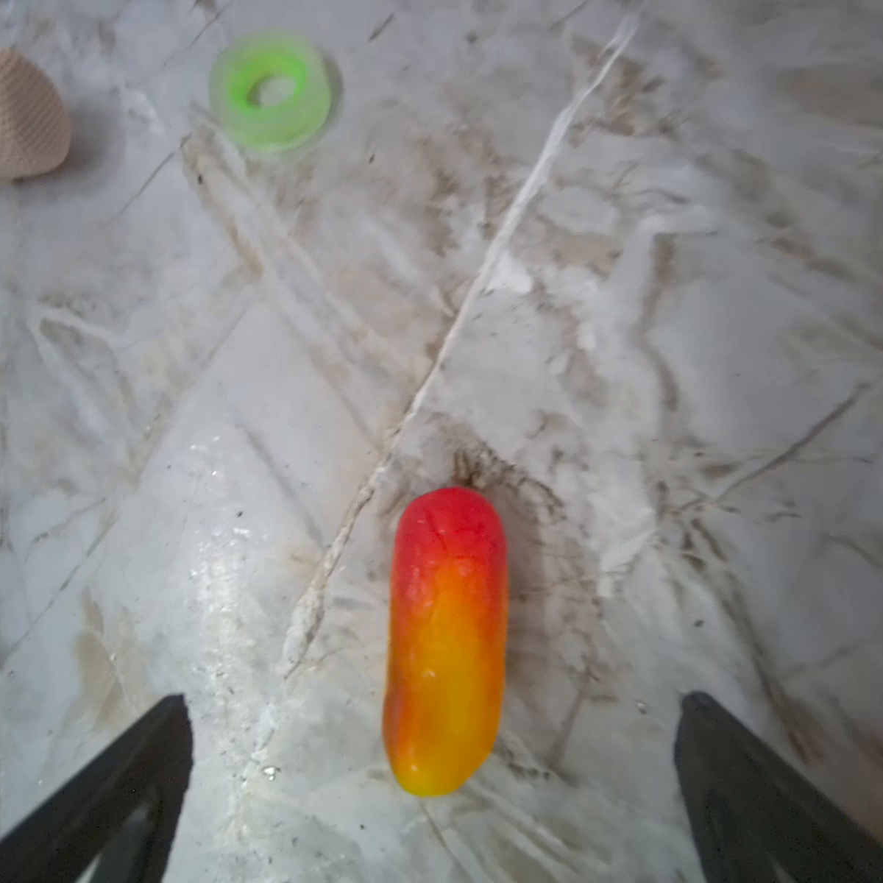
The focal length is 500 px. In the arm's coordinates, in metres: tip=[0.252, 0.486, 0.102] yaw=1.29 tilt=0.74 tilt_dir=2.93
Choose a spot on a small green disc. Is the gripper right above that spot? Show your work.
Small green disc: at (267, 62)
Going straight down, the gripper lands at: (440, 676)
Error right in the image ≈ -0.079 m
Error up in the image ≈ 0.237 m
Image right, in the arm's axes = (cos(yaw), sin(yaw)) = (cos(1.29), sin(1.29)) = (0.277, 0.961)
Image up, in the arm's axes = (-sin(yaw), cos(yaw)) = (-0.961, 0.277)
Move = error right × image right + error up × image up = -0.079 × (0.277, 0.961) + 0.237 × (-0.961, 0.277) = (-0.250, -0.010) m
New position = tip + move = (0.252, 0.486) + (-0.250, -0.010) = (0.002, 0.476) m
Length of the move = √((-0.250)² + (-0.010)²) = 0.250 m
Lined up (within 0.02 m)? 0.250 ≥ 0.02, so no
